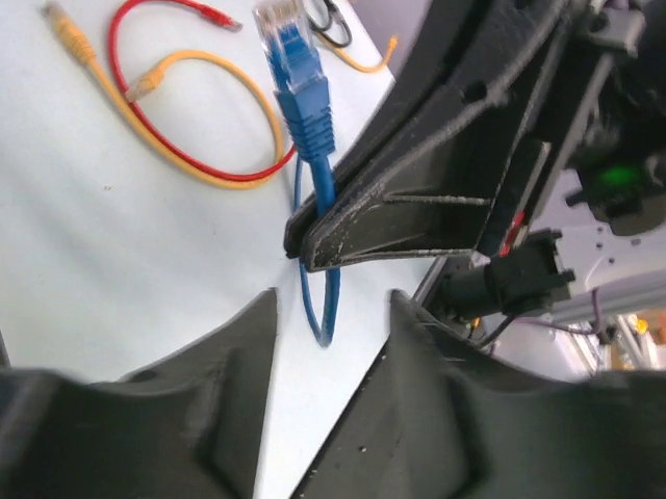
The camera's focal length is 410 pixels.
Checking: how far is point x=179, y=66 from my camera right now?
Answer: 35.1 centimetres
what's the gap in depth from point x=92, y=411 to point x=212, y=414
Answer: 3.0 centimetres
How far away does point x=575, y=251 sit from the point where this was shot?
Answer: 41.0 centimetres
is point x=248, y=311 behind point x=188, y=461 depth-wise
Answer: yes
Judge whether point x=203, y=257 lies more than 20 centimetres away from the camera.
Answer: yes
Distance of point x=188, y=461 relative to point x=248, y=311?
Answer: 6.1 centimetres
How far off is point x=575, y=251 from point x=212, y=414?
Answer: 43.1 centimetres
